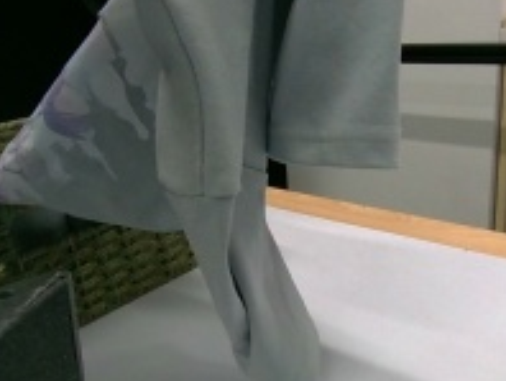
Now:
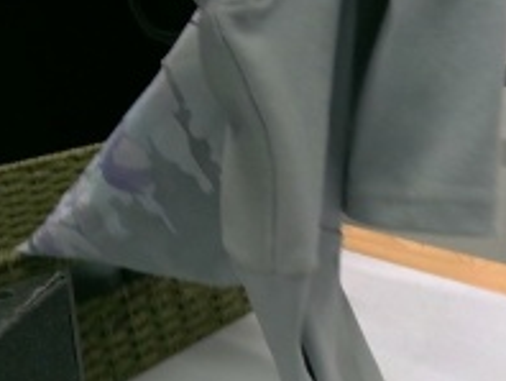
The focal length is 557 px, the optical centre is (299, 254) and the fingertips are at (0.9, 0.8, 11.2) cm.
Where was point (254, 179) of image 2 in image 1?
[184, 113]
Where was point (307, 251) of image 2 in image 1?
[232, 176]
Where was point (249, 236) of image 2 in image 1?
[180, 165]
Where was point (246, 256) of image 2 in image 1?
[178, 183]
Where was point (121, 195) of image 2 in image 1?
[62, 140]
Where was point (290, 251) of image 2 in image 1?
[216, 175]
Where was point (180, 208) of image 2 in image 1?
[119, 154]
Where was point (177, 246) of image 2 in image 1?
[118, 191]
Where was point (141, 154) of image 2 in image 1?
[81, 101]
